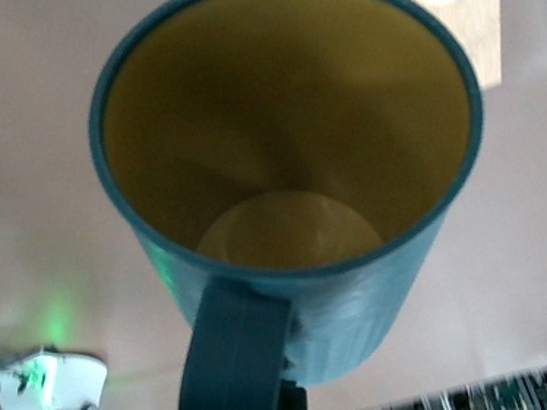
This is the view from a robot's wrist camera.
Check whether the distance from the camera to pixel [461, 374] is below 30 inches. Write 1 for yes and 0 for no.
0
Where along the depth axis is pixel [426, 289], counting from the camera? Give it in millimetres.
1044
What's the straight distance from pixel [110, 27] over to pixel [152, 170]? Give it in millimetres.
464
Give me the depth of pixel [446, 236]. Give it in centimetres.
92.2
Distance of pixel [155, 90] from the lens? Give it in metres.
0.141
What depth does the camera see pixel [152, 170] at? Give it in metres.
0.151
